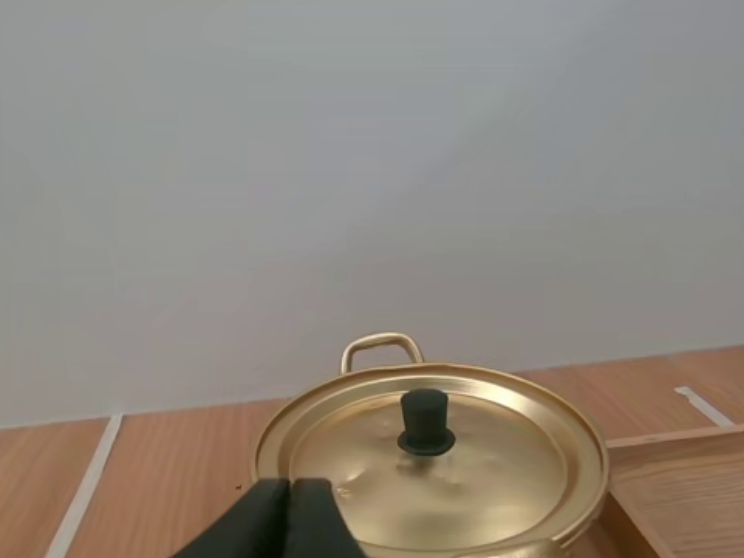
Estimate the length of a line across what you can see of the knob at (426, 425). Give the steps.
Real size ≈ 3.2 cm
Endpoints: (426, 388), (426, 456)
Size in the image = 456 − 388 = 68 px
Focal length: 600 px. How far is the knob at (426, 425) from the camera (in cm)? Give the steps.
Distance from the camera = focal length × real size / size in the image = 600 × 3.2 / 68 = 28.2 cm
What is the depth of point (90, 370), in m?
0.47
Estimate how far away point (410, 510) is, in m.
0.25
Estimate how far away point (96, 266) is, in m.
0.44
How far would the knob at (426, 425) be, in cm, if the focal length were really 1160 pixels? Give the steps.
Distance from the camera = focal length × real size / size in the image = 1160 × 3.2 / 68 = 54.6 cm
